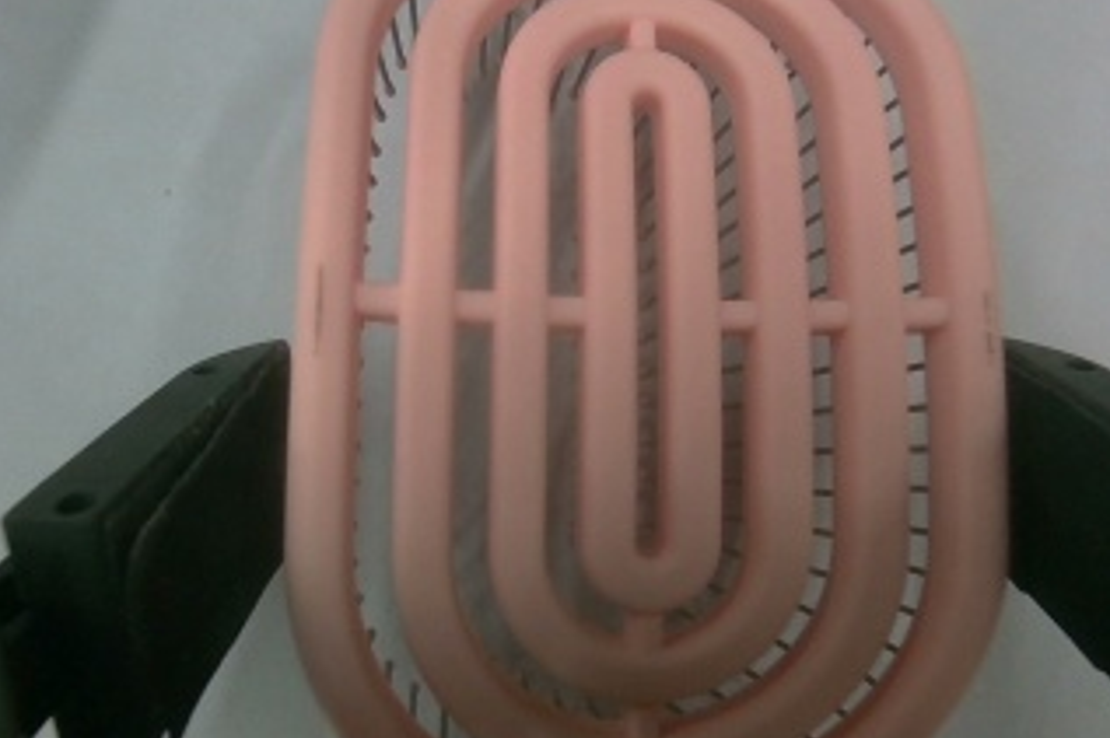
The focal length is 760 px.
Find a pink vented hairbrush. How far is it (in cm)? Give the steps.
Pixel: (649, 508)
Edges: (299, 325), (996, 325)
Size in the image = 996 − 299 = 697 px
Real size ≈ 7.1 cm
Depth = focal length × real size ÷ size in the image = 760 × 7.1 ÷ 697 = 7.7 cm
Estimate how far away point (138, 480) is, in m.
0.063
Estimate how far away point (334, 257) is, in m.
0.071
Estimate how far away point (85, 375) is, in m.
0.108
